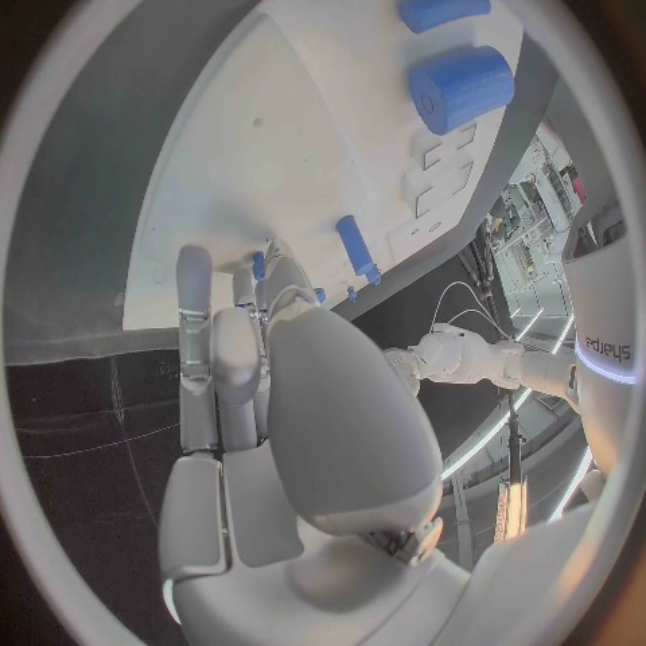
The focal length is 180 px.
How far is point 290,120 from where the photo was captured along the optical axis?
0.220 feet

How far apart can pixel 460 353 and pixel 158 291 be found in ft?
1.62

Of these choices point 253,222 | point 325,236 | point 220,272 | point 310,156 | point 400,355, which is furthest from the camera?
point 400,355

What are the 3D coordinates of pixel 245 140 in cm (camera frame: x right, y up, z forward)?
(-3.4, 7.0, 6.6)

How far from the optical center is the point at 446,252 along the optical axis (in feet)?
1.57

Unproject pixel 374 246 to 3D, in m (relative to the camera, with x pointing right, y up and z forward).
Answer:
(0.079, 0.082, 0.230)

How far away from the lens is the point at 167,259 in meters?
0.10

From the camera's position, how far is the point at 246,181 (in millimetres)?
86

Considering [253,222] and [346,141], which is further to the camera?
[253,222]

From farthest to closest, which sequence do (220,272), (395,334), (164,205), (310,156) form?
(395,334) → (220,272) → (310,156) → (164,205)

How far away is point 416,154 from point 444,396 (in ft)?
3.55

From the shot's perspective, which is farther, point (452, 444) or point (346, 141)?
point (452, 444)

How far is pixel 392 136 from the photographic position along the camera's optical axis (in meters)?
0.09

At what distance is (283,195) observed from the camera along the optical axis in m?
0.11

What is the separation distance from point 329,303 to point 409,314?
1.735 ft

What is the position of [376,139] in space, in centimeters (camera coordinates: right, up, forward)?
(3.9, 9.6, 9.1)

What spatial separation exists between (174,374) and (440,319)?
1138 mm

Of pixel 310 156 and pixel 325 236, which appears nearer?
pixel 310 156

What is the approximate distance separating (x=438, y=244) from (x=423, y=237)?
0.14 metres

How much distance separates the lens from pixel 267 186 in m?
0.10

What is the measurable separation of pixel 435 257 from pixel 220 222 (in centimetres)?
59.2

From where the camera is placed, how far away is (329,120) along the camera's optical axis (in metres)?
0.07

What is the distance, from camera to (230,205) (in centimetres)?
9.4
